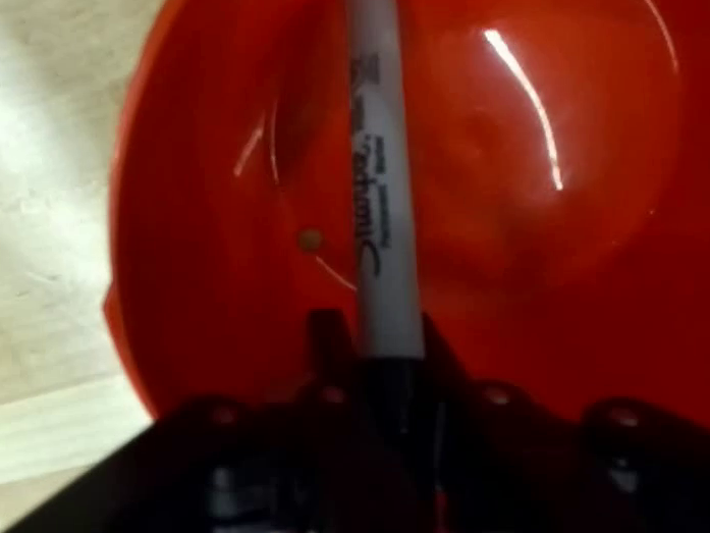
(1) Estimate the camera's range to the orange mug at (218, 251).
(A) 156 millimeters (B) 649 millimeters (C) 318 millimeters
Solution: (A) 156 millimeters
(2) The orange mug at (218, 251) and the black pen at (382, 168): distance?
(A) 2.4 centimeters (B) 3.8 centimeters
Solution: (B) 3.8 centimeters
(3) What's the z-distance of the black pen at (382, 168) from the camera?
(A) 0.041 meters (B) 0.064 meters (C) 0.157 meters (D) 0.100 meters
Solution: (C) 0.157 meters
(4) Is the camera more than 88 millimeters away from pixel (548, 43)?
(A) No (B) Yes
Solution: (B) Yes
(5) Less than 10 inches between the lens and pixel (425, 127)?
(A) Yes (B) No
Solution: (A) Yes
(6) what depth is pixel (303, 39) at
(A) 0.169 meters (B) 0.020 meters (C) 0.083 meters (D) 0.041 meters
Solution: (A) 0.169 meters
